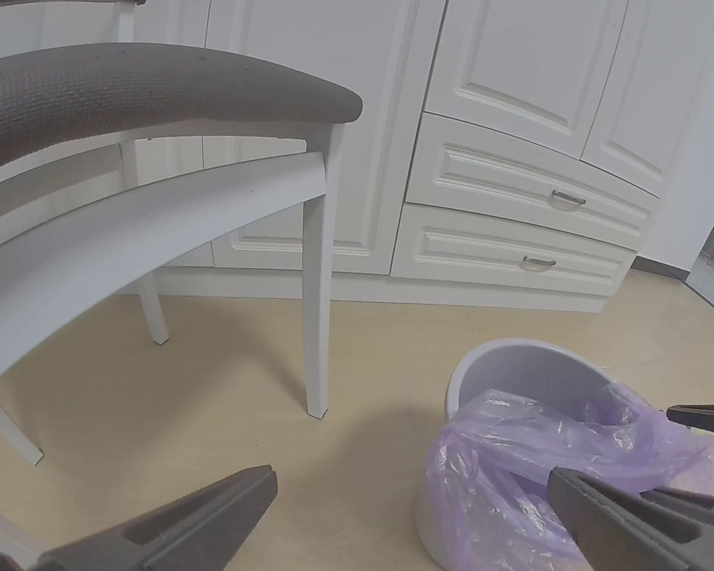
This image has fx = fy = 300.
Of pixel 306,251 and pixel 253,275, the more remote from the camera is pixel 253,275.
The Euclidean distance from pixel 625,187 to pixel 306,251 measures 33 in.
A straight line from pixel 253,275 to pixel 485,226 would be 22 in long.
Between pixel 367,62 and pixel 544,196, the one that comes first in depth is pixel 367,62.
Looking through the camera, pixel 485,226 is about 26 in away.
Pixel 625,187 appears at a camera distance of 23 in.
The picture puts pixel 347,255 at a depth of 27 in.
